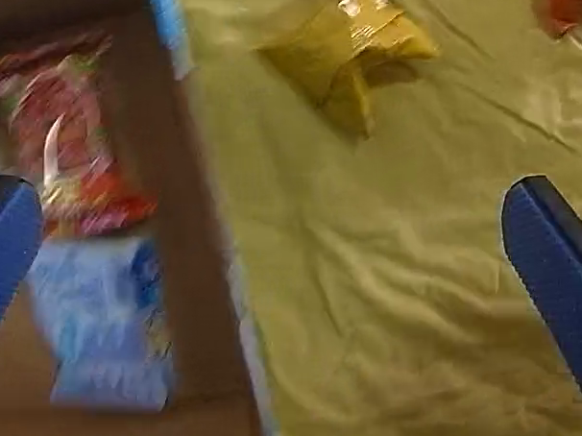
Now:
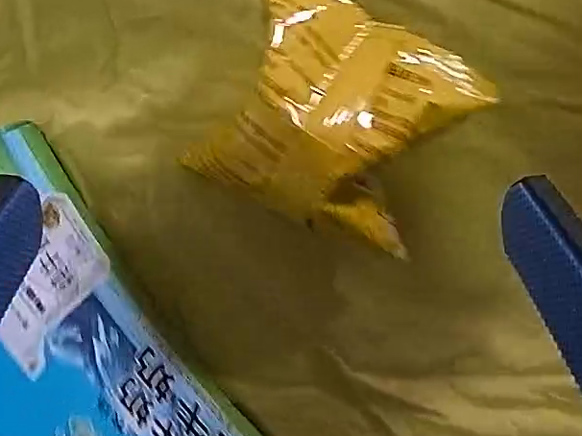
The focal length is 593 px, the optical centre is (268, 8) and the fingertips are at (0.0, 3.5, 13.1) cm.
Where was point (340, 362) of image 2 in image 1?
[305, 211]
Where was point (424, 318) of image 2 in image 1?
[363, 195]
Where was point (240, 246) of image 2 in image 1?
[273, 111]
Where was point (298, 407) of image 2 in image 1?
[267, 238]
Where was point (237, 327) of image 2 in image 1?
[250, 167]
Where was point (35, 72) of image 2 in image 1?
out of view
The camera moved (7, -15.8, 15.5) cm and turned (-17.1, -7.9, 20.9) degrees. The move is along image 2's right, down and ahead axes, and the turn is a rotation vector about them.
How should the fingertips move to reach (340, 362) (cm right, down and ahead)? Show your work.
Same point in image 1: (305, 211)
Lens distortion: too large to triangulate
Estimated depth ≈ 22.6 cm
Right of the camera ≈ 3.2 cm
Down from the camera ≈ 15.6 cm
Offset = (right, down, depth) - fingertips = (3.2, 15.6, 22.6) - (0.0, 3.5, 13.1) = (3.2, 12.1, 9.5) cm
Would closing now pinch that exact spot? no
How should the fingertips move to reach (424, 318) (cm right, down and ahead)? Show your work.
Same point in image 1: (363, 195)
Lens distortion: too large to triangulate
Estimated depth ≈ 22.1 cm
Right of the camera ≈ 6.6 cm
Down from the camera ≈ 13.1 cm
Offset = (right, down, depth) - fingertips = (6.6, 13.1, 22.1) - (0.0, 3.5, 13.1) = (6.6, 9.6, 9.0) cm
Would closing now pinch that exact spot? no
